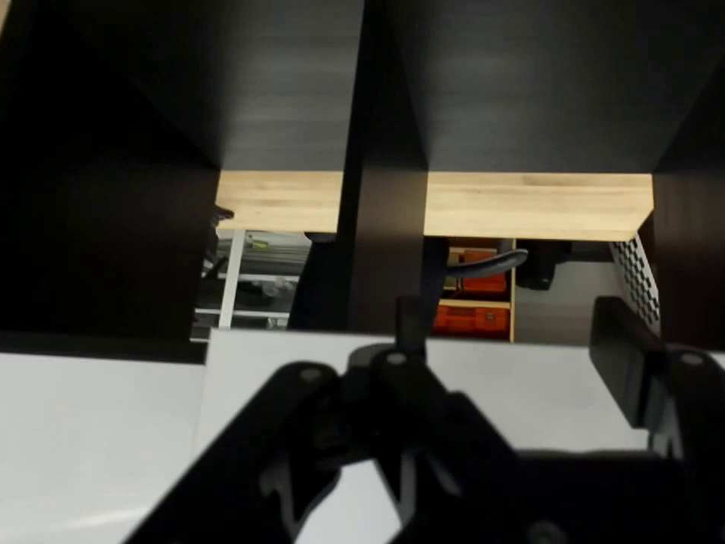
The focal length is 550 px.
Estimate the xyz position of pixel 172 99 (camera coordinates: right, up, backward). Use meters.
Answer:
(-0.250, 0.229, -0.761)

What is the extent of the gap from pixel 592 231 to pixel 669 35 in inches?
26.48

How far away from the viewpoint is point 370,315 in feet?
1.628

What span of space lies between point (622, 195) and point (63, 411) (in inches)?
35.75

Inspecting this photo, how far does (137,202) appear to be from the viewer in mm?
770

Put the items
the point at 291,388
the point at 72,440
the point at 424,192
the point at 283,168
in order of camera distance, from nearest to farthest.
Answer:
the point at 291,388 < the point at 72,440 < the point at 424,192 < the point at 283,168

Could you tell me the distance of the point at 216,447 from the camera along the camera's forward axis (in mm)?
97

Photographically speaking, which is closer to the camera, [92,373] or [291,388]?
[291,388]

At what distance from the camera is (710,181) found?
0.573m

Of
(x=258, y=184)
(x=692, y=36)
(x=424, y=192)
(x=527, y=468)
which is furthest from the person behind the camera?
(x=258, y=184)

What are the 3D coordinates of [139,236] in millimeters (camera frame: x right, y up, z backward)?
(-298, 47, -775)

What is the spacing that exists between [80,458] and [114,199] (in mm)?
368

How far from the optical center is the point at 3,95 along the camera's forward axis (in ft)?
1.907

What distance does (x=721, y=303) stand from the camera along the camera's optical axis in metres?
0.535

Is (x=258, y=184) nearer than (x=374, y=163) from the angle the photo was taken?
No

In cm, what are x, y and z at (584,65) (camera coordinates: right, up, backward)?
(24.3, 22.6, -58.8)

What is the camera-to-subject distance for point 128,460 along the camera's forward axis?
0.448 m

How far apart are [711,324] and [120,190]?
2.364 ft

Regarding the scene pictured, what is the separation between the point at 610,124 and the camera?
0.692 metres

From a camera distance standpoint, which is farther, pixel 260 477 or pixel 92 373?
pixel 92 373

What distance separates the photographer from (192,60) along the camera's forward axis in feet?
2.203

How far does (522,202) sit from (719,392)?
100.1cm

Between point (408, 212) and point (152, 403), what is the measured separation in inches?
14.31
